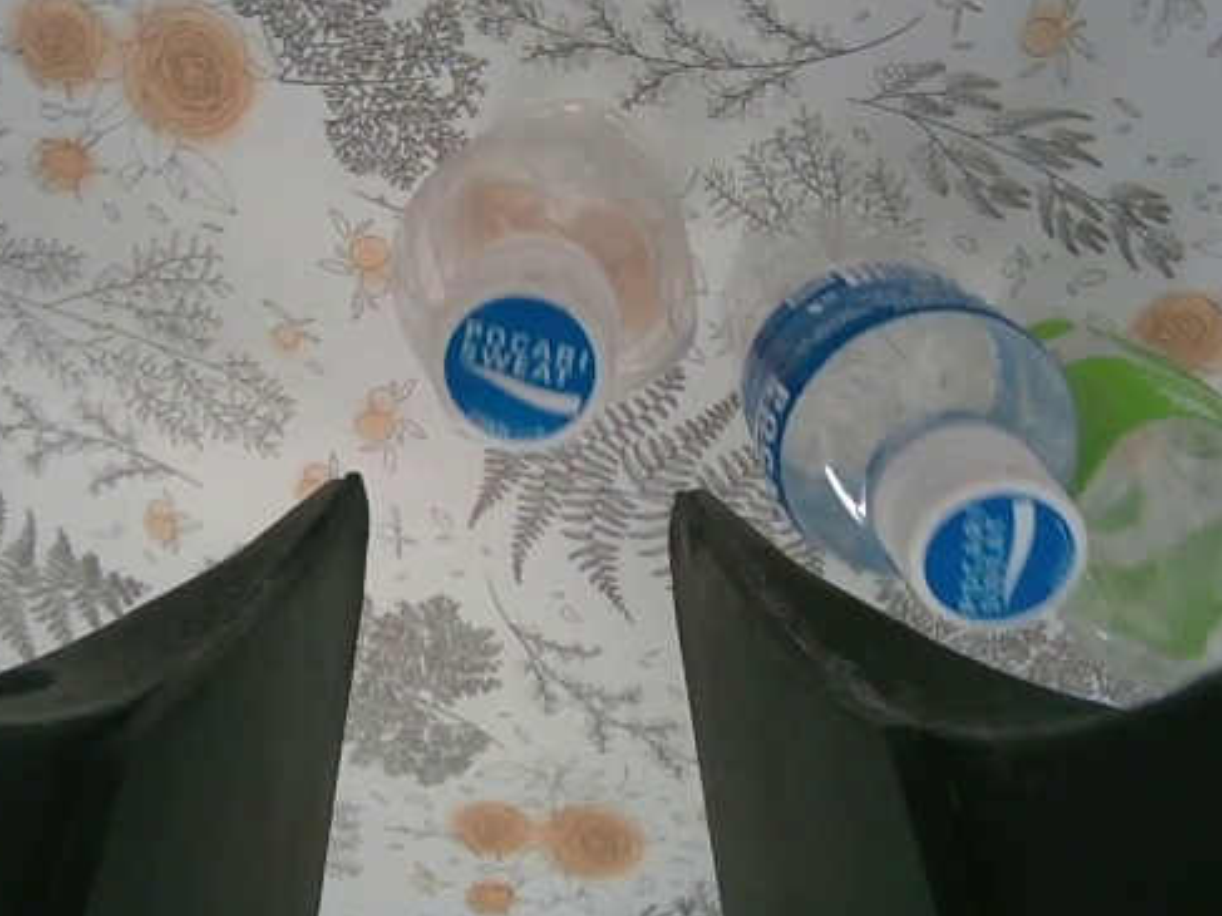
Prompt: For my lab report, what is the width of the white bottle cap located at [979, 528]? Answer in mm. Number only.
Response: 29

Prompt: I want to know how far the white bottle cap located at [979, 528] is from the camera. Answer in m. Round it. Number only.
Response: 0.16

